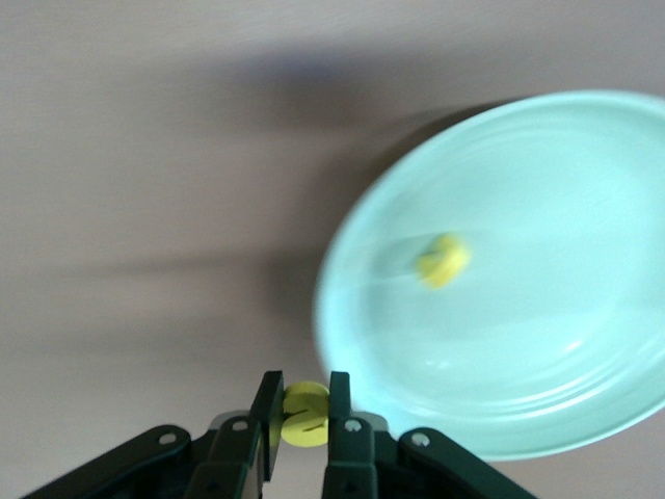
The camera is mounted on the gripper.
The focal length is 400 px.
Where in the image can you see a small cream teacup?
I can't see the small cream teacup here.
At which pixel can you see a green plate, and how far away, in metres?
(540,343), 0.219 metres
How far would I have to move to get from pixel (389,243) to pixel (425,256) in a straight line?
It comes to 0.019 metres.
